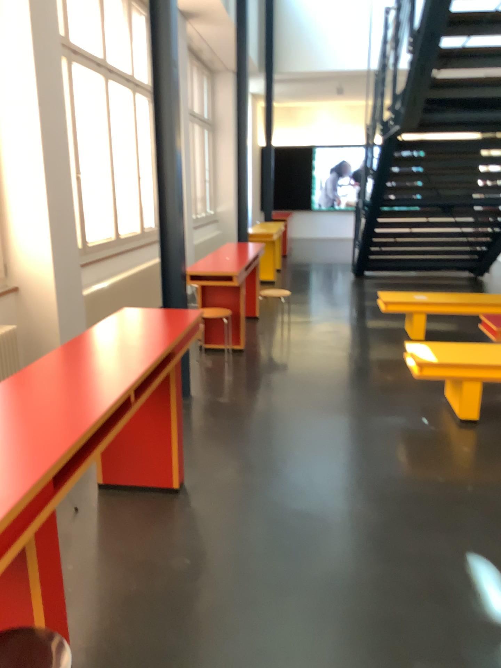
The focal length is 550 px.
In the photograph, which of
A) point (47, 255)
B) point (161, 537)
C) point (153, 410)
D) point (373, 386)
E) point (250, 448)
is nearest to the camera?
point (161, 537)

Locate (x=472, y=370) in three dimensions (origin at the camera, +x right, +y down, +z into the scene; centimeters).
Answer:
(152, 30, 376)

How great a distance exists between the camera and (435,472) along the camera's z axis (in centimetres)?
319

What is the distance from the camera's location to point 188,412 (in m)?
4.04

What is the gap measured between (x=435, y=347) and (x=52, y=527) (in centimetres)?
332

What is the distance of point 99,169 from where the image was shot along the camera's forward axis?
4.72 m

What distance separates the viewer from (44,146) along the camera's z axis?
377 centimetres

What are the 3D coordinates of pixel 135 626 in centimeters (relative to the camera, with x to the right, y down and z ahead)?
(-43, 113, 207)

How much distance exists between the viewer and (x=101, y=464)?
2.95 metres

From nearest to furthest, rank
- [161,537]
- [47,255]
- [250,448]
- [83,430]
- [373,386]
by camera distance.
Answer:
[83,430]
[161,537]
[250,448]
[47,255]
[373,386]

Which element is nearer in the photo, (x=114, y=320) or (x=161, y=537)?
(x=161, y=537)

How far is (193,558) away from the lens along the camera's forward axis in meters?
2.45

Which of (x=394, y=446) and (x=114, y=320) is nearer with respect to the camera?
(x=114, y=320)

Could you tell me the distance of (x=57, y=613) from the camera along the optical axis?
1547mm

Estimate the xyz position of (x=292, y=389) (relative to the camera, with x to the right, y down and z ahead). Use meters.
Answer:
(0.35, 0.51, 4.50)

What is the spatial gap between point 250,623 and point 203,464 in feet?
4.24

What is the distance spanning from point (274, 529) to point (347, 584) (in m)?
0.48

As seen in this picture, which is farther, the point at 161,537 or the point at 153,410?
the point at 153,410

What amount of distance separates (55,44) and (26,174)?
92 cm

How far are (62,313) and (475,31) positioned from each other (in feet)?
12.1

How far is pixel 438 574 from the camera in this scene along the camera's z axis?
2.35 meters

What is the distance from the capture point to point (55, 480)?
5.09 feet

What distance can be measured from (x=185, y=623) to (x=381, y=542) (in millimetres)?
992
